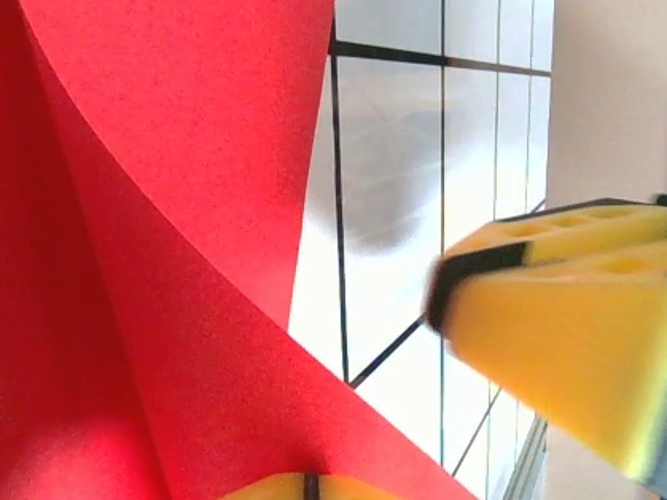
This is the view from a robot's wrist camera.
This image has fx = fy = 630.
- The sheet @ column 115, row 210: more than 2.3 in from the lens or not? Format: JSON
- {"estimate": true}
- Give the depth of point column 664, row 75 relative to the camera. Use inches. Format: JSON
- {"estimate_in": 21.5}
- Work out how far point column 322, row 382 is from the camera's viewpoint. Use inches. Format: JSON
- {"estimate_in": 3.6}
